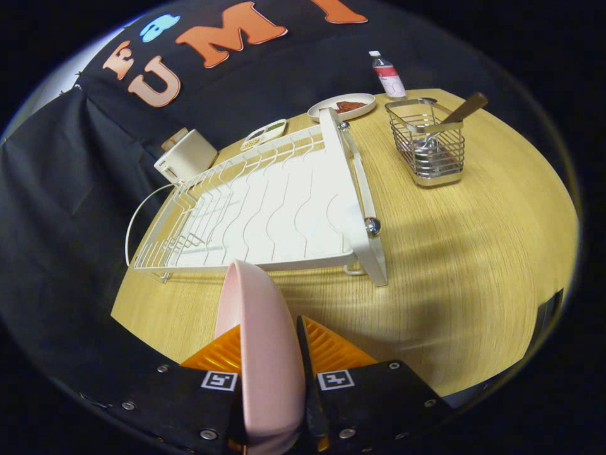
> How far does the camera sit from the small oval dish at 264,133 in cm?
58.8 cm
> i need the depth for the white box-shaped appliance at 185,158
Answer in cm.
54.6 cm
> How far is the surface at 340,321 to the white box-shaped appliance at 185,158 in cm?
65.5 cm
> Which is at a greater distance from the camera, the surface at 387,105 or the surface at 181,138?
the surface at 181,138
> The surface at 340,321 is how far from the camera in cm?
18.0 cm
